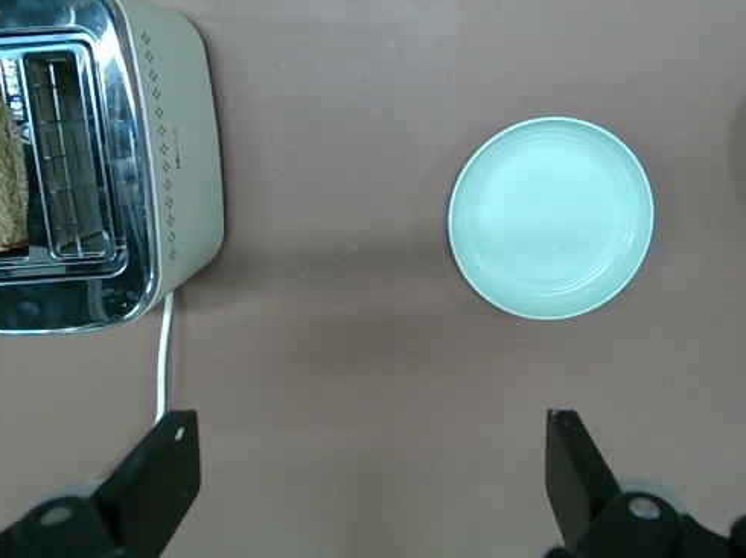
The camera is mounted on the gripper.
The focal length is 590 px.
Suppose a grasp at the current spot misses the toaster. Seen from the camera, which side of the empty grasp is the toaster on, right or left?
left

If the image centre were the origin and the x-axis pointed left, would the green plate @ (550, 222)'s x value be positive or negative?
negative

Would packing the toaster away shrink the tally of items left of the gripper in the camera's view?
yes

